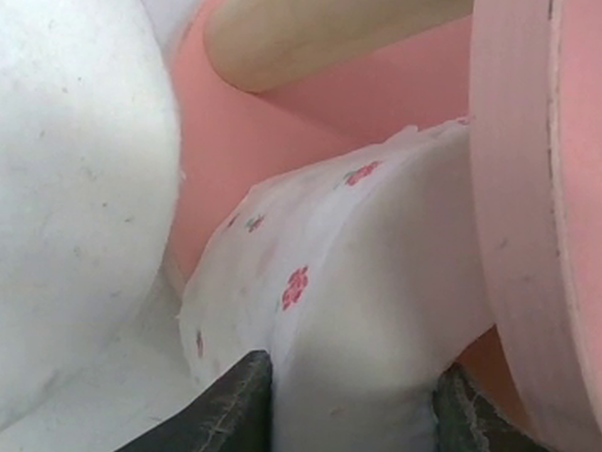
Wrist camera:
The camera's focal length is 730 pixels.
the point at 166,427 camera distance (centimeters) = 10
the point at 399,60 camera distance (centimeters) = 25
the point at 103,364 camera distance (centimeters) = 25
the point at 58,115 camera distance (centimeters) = 13
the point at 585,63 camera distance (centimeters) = 8
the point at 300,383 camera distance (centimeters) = 12
